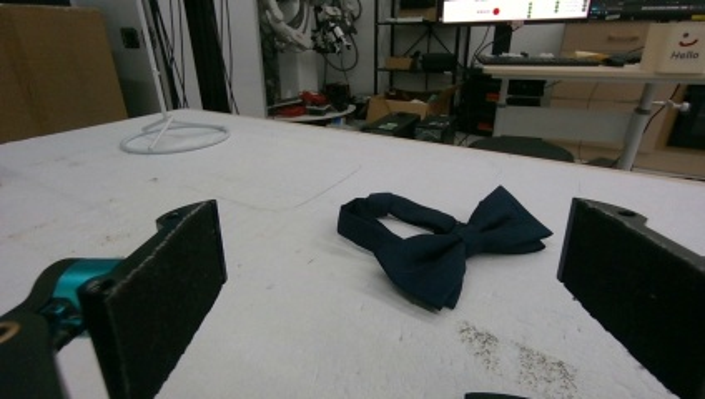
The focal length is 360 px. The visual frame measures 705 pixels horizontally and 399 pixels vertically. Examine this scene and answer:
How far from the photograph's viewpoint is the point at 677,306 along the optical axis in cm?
6.3

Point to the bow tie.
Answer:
[449,241]

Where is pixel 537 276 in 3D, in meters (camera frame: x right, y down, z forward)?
(0.110, 0.047, 0.214)

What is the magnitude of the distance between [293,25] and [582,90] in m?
2.13

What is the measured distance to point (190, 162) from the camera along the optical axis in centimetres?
40.8

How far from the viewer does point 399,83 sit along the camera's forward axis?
3.40 meters

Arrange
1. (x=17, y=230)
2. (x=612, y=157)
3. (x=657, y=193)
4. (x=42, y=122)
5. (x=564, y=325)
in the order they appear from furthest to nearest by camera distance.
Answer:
(x=612, y=157)
(x=42, y=122)
(x=657, y=193)
(x=17, y=230)
(x=564, y=325)

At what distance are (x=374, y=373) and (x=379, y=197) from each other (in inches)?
5.77

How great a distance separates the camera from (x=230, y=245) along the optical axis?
9.86 inches

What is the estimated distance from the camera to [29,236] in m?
0.26

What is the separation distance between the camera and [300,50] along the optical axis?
2.98 meters

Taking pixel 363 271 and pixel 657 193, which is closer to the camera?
pixel 363 271

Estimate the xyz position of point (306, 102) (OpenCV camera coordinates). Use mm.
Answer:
(-404, -842, 3159)

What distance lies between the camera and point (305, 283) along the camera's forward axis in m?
0.21

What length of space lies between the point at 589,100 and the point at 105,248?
235.3 centimetres

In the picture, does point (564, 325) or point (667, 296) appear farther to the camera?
point (564, 325)

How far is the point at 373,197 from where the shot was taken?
0.918 feet

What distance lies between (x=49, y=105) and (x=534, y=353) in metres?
1.97
